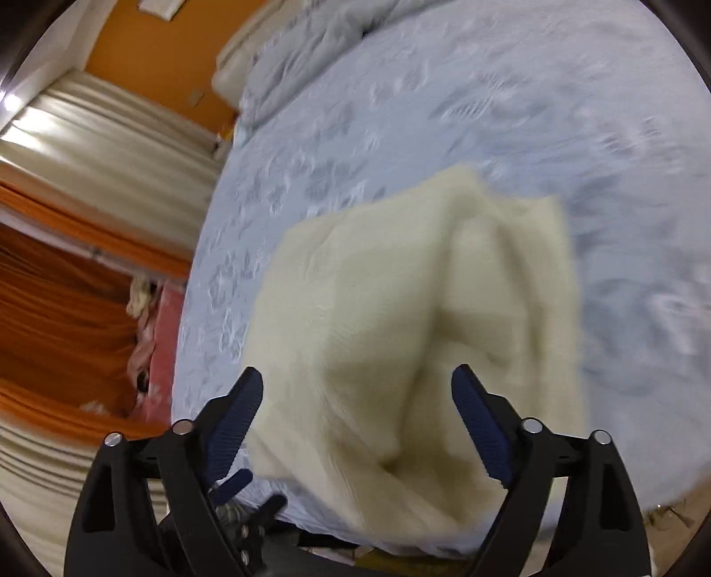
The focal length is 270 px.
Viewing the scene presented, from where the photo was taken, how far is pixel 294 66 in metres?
0.743

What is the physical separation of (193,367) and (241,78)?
173.5 centimetres

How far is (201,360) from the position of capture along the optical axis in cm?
49.8

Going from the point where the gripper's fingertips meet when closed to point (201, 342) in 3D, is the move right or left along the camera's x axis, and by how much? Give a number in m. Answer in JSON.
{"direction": "left", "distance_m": 0.338}

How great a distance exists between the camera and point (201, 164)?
165.3 cm

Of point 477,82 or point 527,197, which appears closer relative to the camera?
point 527,197

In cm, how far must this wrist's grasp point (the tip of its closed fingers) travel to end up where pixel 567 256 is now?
15.8

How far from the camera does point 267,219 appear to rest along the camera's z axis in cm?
47.8

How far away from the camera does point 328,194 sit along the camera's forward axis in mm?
367

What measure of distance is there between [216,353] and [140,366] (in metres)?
1.231

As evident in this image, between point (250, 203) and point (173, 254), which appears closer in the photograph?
point (250, 203)

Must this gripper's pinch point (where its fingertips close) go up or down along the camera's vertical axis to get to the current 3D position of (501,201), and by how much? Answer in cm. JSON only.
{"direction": "up", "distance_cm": 11.4}

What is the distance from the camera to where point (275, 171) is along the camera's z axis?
0.549 m

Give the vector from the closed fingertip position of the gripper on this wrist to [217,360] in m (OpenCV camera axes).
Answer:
(-0.252, 0.075, 0.313)

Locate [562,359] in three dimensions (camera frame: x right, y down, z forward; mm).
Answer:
(128, 38, 133)

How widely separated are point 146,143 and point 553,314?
2.285m

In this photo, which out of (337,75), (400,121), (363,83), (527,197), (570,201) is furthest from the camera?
(337,75)

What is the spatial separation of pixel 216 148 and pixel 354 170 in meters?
2.190

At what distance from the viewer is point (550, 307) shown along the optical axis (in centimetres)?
14.6

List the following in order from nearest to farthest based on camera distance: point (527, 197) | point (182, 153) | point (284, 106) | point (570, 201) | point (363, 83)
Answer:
point (570, 201)
point (527, 197)
point (363, 83)
point (284, 106)
point (182, 153)

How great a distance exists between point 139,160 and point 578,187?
84.79 inches

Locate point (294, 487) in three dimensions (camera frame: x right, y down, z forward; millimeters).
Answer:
(-69, 207, 245)

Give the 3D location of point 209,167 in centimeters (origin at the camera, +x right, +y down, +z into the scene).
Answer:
(-112.1, -100.1, 170.7)

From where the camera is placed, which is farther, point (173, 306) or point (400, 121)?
point (173, 306)

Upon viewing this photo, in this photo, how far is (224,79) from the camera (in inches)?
48.37

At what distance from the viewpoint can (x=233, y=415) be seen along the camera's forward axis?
7.9cm

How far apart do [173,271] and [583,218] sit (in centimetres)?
169.8
